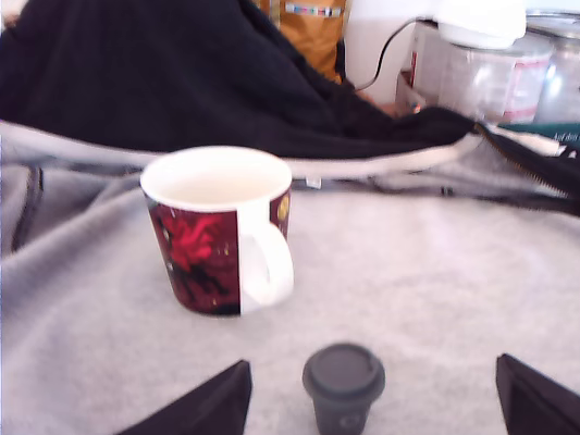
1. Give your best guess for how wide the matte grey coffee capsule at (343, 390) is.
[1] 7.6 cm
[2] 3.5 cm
2
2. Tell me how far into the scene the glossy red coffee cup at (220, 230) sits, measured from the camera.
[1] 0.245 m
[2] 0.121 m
1
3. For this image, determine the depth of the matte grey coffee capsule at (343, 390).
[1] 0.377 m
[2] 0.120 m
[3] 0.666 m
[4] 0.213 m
4
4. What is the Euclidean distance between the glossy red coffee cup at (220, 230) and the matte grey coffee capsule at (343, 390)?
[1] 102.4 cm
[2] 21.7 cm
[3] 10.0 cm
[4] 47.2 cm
3
